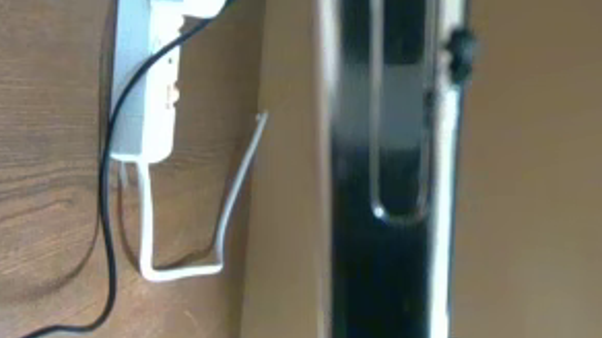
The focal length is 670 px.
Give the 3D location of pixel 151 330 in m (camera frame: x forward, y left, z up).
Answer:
(0.582, 0.122, -0.135)

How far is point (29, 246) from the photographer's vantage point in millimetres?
388

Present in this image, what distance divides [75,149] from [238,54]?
14.04 inches

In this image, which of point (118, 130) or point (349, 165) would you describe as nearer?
point (349, 165)

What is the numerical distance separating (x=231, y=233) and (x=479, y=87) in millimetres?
345

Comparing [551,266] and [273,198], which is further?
[273,198]

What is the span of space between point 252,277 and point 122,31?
1.623ft

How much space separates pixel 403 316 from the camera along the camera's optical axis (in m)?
0.06

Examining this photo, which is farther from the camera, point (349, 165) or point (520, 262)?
point (520, 262)

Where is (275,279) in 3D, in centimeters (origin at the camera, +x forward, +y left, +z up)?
(88.8, 3.1, -14.3)

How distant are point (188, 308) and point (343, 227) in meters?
0.64

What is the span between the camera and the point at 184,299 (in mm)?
660

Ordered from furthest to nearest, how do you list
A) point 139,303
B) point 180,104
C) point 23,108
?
point 180,104, point 139,303, point 23,108

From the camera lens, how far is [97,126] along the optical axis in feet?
1.48

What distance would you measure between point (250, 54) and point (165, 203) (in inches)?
11.14

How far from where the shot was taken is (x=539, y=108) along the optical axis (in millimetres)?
787

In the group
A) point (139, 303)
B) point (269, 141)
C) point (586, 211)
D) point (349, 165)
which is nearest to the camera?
point (349, 165)

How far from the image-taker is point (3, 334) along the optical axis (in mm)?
371

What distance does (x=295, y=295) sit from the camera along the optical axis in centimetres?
88.6

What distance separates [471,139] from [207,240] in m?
0.34

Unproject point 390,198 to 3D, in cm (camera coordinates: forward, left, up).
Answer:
(5.6, -0.8, -0.3)

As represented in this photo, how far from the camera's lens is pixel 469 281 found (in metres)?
0.82

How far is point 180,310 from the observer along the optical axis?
64.9 cm
